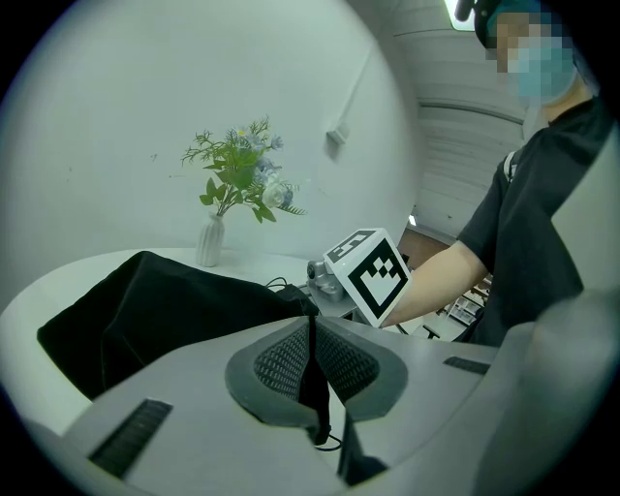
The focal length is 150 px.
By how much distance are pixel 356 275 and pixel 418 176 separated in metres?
2.494

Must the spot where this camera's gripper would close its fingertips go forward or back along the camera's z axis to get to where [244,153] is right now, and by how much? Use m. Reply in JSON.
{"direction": "forward", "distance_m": 0.104}

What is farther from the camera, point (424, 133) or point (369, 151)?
point (424, 133)

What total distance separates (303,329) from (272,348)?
1.27 inches

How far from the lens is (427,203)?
3050 mm

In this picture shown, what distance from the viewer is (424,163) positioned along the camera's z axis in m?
1.793

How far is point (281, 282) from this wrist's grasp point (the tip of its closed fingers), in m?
0.319

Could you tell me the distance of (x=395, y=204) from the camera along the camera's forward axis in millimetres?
1382

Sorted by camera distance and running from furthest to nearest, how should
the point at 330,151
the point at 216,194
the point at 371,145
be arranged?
1. the point at 371,145
2. the point at 330,151
3. the point at 216,194

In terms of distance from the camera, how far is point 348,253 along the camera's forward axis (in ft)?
0.436

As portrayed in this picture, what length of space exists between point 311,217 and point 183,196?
497 mm

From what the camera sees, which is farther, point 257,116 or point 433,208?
point 433,208

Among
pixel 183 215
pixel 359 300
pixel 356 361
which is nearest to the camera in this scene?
pixel 356 361

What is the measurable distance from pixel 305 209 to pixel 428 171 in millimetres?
3012

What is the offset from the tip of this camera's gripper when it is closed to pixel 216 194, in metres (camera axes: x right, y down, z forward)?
(-0.215, -0.168, 0.169)

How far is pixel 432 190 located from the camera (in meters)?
2.522

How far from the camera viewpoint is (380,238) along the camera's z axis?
12.3cm

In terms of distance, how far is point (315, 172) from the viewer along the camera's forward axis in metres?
0.579

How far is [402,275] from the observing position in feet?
0.417

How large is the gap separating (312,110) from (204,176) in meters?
0.460

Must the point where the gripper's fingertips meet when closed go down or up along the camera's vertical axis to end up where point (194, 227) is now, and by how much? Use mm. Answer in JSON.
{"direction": "up", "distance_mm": 109}

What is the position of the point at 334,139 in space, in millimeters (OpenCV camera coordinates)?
(105, -469, 556)

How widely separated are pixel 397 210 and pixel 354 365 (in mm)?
1800

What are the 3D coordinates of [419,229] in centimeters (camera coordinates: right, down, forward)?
(395.9, -62.3, 457.1)

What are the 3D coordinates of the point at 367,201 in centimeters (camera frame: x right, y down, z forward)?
(39.6, -31.6, 95.8)

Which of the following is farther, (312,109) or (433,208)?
(433,208)

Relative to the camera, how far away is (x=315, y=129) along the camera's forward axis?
0.489 m
